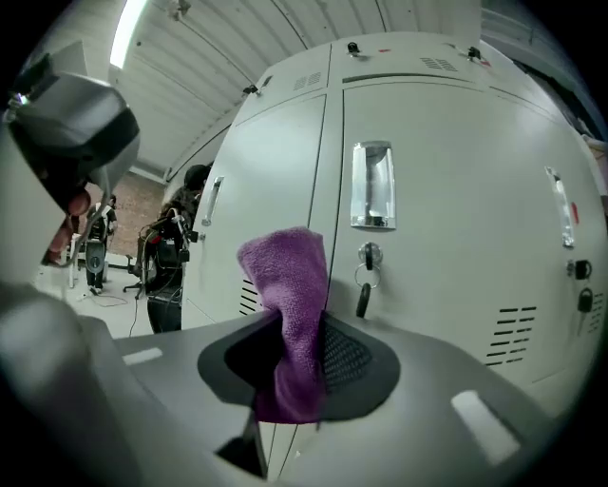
Is pixel x=416, y=213 nearer to the point the photo was taken from than the crumpled purple terry cloth at x=284, y=284?
=> no
Is the distance from the camera to pixel x=208, y=312 greater than the distance to pixel x=219, y=326?
=> yes
From where this photo was taken, how far away is pixel x=362, y=128?
=> 15.1 centimetres
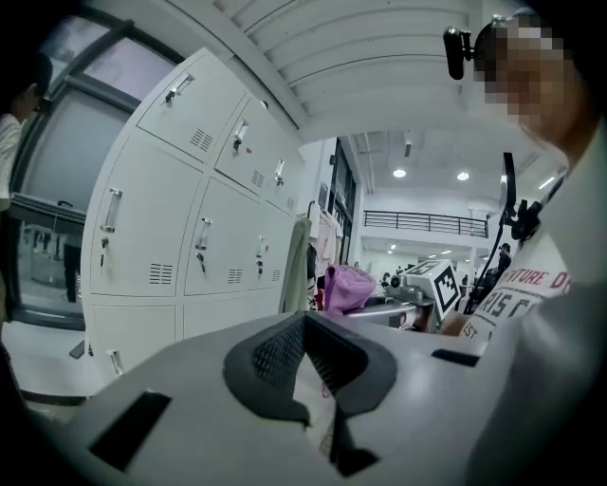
Is the purple cloth at x=346, y=288 nearer to the point the photo was taken from than pixel x=376, y=189?
=> yes
Is the distance from the camera to pixel x=206, y=294 greater than the distance to pixel x=331, y=327?
=> yes
From where this photo was taken, how far away is pixel x=391, y=177?
=> 534.6 centimetres
